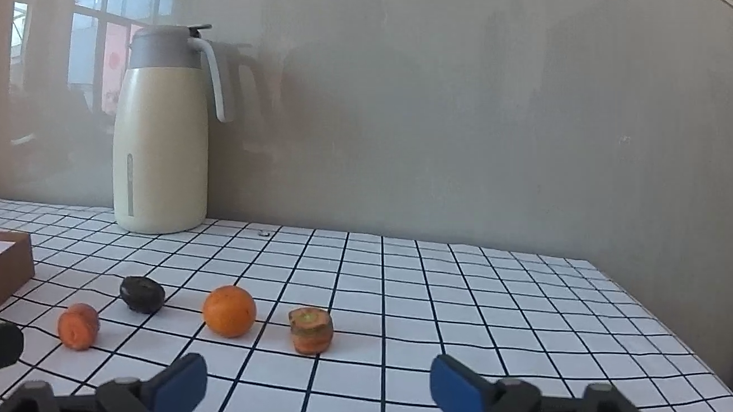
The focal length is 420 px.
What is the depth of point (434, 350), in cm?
30.9
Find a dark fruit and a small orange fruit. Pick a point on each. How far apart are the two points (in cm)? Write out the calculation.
Dark fruit: at (140, 293), depth ≈ 31.5 cm
Small orange fruit: at (230, 308), depth ≈ 29.4 cm
Difference in the image plane ≈ 8.1 cm
Depth difference = 31.5 − 29.4 = 2.1 cm
Distance = √(difference in the image plane² + depth difference²) = √(8.1² + 2.1²) = 8.4 cm
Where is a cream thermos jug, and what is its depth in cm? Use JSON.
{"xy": [161, 106], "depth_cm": 46.0}
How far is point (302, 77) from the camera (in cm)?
53.7
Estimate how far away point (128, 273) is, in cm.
39.5
